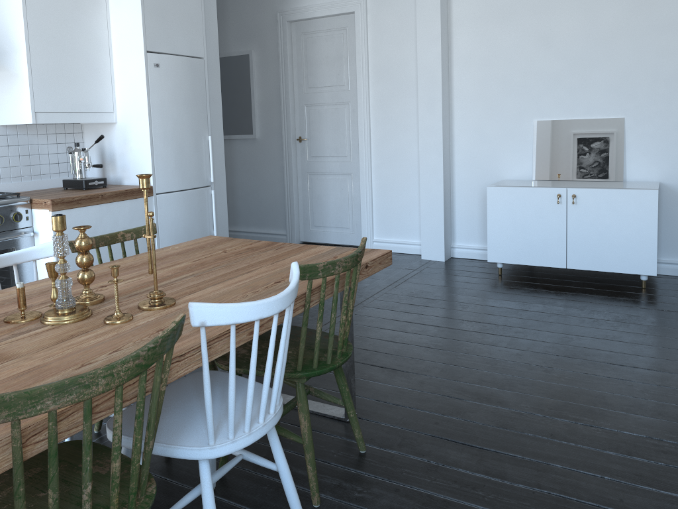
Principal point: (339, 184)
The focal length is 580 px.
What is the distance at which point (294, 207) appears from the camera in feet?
20.5

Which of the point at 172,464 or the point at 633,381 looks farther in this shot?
the point at 633,381

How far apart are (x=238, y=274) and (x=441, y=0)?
12.2ft

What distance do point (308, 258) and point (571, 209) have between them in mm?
2702

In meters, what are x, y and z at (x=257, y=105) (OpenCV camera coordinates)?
(-0.89, -0.86, 6.37)

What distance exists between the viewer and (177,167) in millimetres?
4267

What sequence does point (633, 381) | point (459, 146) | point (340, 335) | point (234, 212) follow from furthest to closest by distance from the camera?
1. point (234, 212)
2. point (459, 146)
3. point (633, 381)
4. point (340, 335)

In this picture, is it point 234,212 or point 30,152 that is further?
point 234,212

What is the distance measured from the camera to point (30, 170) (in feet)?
13.3

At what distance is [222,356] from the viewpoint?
208 cm

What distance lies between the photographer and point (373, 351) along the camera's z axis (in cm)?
324

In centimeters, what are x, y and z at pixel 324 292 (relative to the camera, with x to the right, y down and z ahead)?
(-5, 35, 189)

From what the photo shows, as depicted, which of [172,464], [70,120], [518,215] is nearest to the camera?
[172,464]

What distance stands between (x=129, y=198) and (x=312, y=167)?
8.29ft

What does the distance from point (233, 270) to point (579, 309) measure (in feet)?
8.47

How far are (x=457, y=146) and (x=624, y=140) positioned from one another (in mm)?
1370

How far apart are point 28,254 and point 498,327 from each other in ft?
8.50

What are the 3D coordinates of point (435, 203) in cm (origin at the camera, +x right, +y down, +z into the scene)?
(87, 17, 526)

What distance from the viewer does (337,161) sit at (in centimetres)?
601

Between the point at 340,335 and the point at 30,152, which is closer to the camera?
the point at 340,335

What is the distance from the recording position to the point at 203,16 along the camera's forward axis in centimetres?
451

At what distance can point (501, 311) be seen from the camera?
3.85m

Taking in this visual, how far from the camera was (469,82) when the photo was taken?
520 cm
